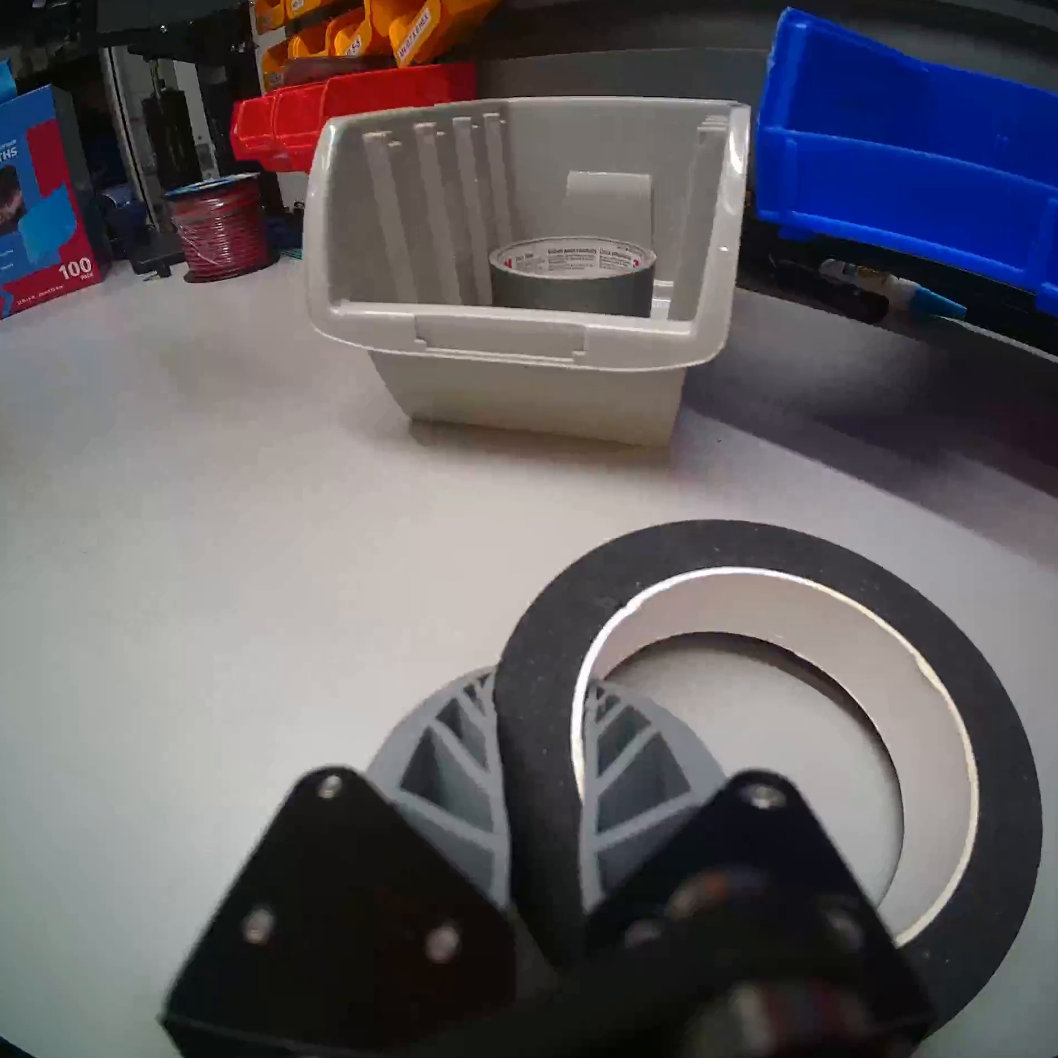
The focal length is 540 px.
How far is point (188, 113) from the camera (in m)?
0.582
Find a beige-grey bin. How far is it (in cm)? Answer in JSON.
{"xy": [509, 341], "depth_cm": 18.4}
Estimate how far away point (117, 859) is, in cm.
10.9
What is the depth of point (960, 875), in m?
0.080
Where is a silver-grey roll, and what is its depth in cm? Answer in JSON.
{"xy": [567, 278], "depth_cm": 25.1}
